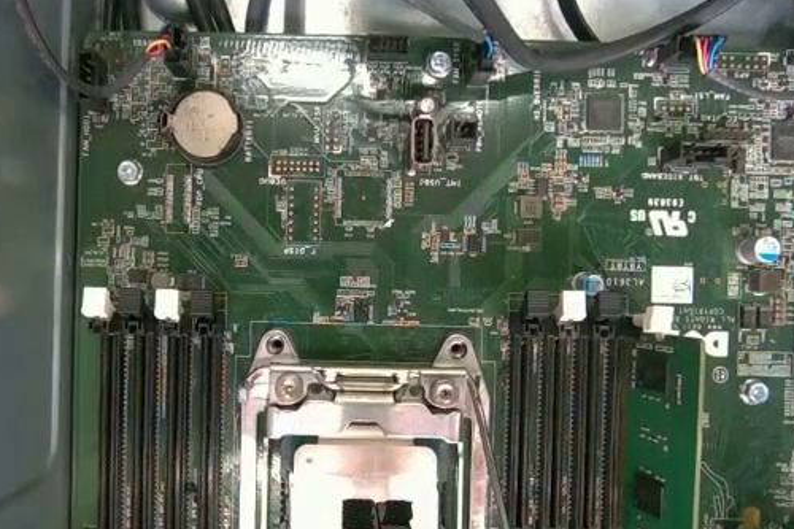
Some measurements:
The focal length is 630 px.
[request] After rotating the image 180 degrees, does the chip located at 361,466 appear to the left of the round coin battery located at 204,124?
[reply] Yes.
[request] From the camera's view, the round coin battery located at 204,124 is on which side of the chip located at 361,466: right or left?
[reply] Left.
